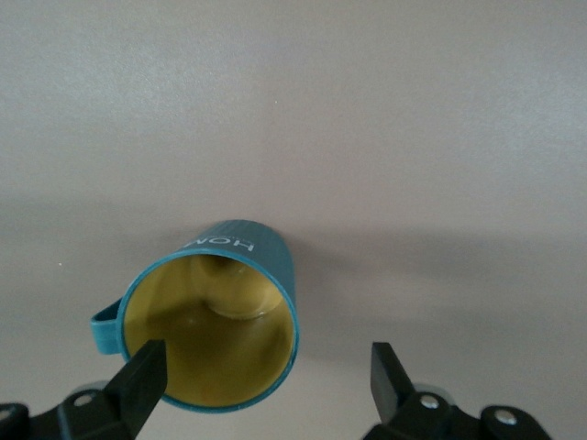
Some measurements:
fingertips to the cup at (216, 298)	3.8in.
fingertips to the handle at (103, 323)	3.3in.
